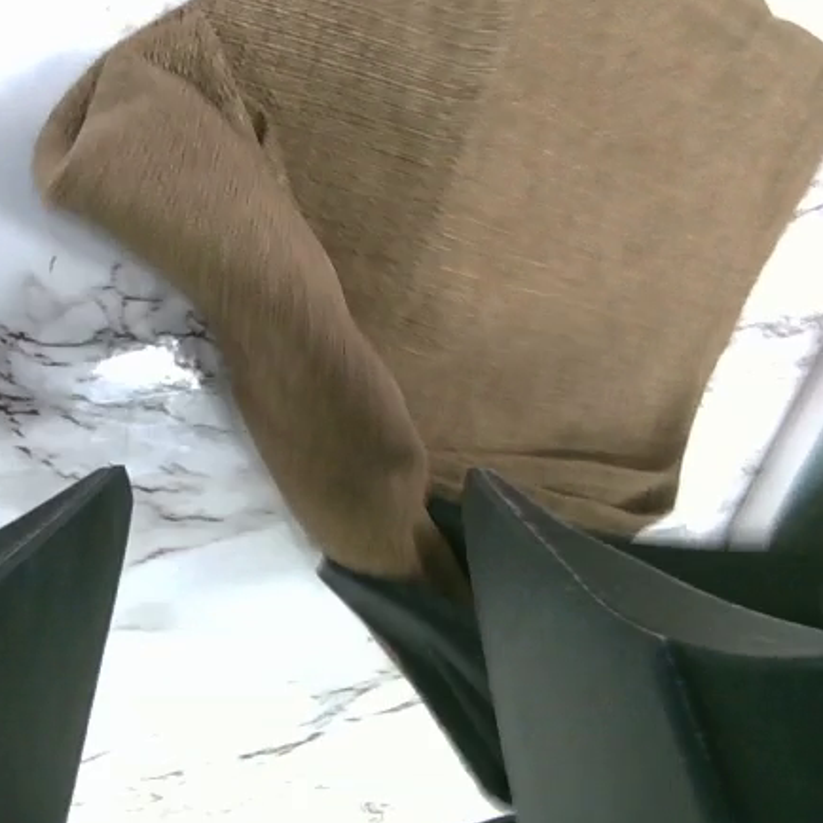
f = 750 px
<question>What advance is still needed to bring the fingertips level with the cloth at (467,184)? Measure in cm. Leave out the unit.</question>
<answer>8.3</answer>
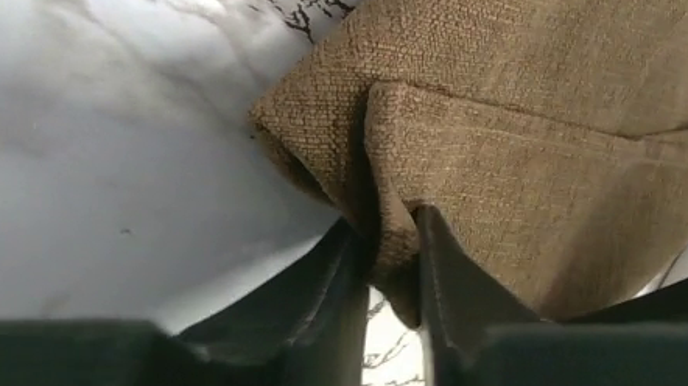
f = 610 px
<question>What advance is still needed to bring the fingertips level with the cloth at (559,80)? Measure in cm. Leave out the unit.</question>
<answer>5.1</answer>
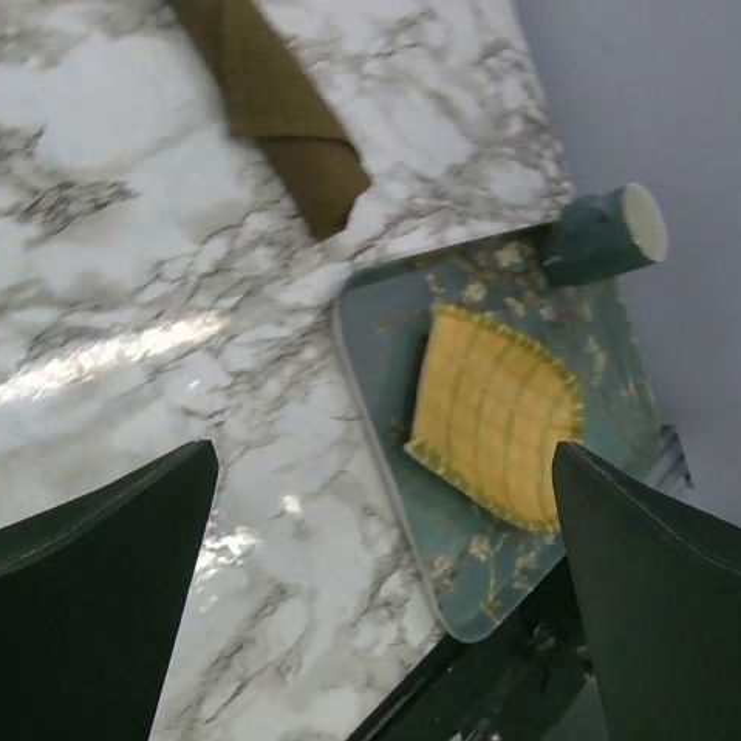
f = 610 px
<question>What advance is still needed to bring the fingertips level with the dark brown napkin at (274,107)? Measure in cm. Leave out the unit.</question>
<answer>31.4</answer>
